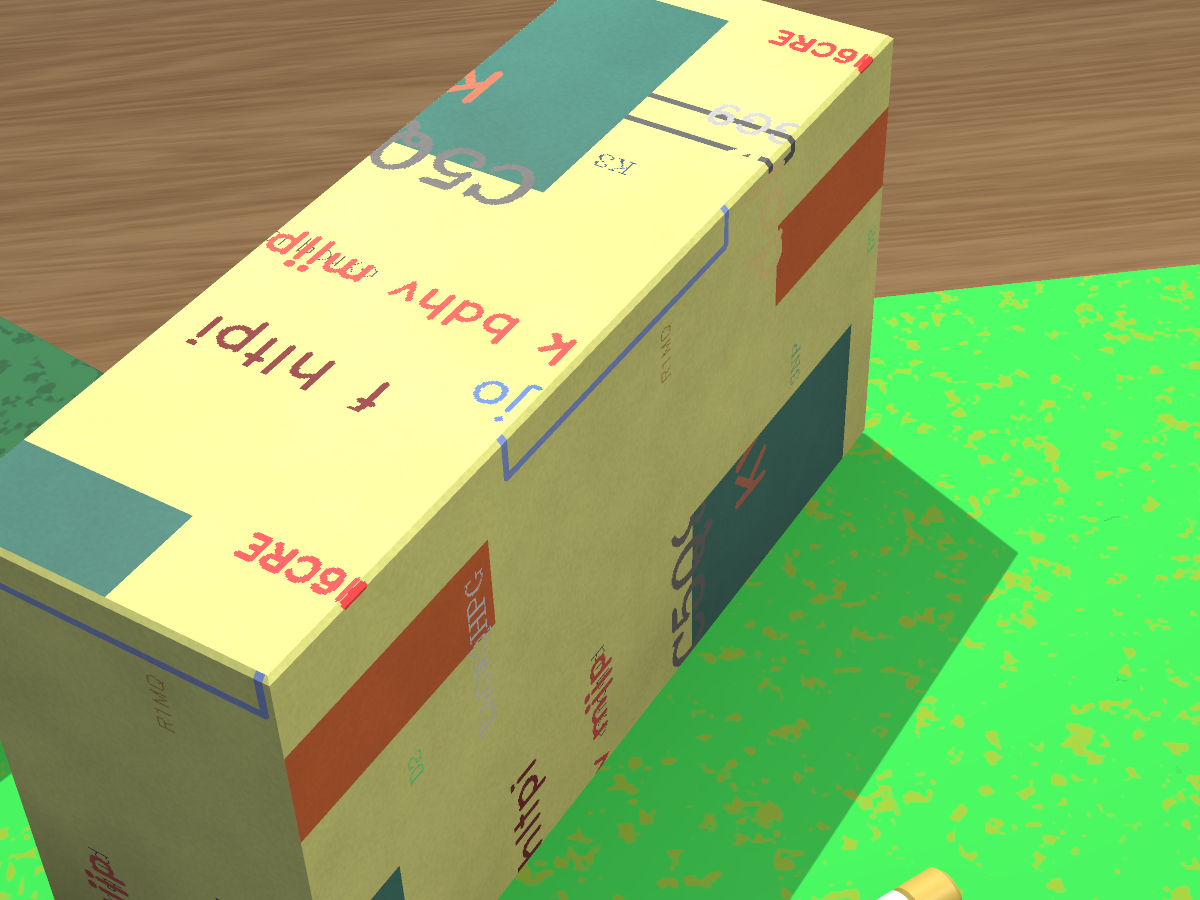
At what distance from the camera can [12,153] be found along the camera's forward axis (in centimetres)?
221.8

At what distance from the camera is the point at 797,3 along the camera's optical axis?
2.404m

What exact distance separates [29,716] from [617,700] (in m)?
0.104

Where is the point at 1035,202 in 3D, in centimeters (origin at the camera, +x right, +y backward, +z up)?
(43.9, -209.8, 24.9)

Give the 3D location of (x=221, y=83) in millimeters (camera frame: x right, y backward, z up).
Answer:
(-420, -2311, 407)

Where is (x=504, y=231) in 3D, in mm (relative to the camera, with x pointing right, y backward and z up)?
(-15, -327, 34)

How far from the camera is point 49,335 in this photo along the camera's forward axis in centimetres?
198.3

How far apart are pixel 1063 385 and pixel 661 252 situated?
5.84 inches

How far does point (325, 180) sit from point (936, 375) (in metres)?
1.777

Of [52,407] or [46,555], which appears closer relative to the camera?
[46,555]

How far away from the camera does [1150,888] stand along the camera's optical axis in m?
0.344

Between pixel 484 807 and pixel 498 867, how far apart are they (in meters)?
0.018

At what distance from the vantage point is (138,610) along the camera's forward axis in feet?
0.877

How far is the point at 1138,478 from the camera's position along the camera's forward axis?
0.417m

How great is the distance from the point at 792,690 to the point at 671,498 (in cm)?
5.0

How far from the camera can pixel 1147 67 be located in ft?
7.481

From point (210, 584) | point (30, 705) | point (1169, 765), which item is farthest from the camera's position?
point (1169, 765)

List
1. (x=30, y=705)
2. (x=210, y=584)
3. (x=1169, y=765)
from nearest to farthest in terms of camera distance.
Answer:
(x=210, y=584)
(x=30, y=705)
(x=1169, y=765)

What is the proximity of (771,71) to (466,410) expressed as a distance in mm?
101

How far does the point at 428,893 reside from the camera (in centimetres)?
32.0

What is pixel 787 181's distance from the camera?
13.70 inches

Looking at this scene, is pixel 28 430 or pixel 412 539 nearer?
pixel 412 539

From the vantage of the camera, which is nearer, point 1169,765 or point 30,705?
point 30,705
